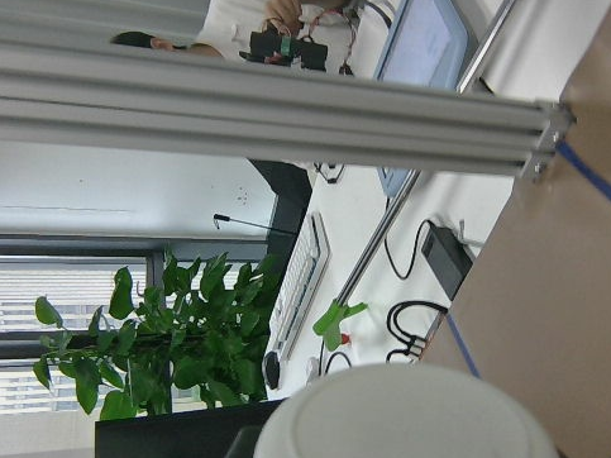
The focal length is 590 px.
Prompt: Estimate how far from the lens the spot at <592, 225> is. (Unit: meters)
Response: 0.453

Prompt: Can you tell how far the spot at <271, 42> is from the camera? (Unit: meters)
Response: 1.086

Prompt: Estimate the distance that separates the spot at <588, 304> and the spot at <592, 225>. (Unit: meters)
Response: 0.063

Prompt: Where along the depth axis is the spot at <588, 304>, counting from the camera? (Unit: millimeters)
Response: 455

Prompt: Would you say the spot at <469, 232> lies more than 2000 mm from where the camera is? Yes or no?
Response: no

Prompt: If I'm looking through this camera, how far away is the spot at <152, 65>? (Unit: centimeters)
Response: 37.7

